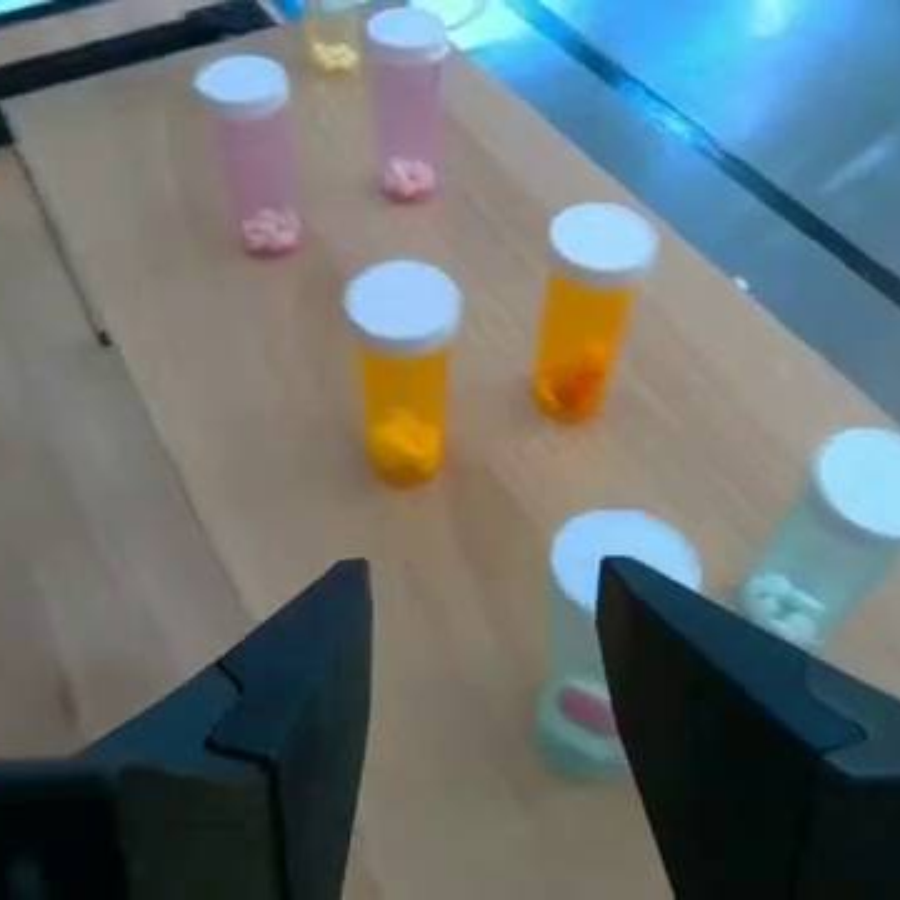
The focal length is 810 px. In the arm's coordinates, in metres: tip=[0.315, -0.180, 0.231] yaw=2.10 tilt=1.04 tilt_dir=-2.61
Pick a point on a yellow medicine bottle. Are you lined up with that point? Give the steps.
Yellow medicine bottle: at (401, 298)
Where the gripper would land if lowered vertically: (469, 794)
Gap right in the image ≈ -0.016 m
Gap up in the image ≈ 0.090 m
Image right, in the arm's axes = (cos(yaw), sin(yaw)) = (cos(2.10), sin(2.10)) = (-0.505, 0.863)
Image up, in the arm's axes = (-sin(yaw), cos(yaw)) = (-0.863, -0.505)
Move = gap right × image right + gap up × image up = -0.016 × (-0.505, 0.863) + 0.090 × (-0.863, -0.505) = (-0.070, -0.059) m
Target = tip + move = (0.315, -0.180) + (-0.070, -0.059) = (0.245, -0.239) m
Distance to move = √((-0.070)² + (-0.059)²) = 0.092 m
Lined up (within 0.02 m)? 0.092 ≥ 0.02, so no
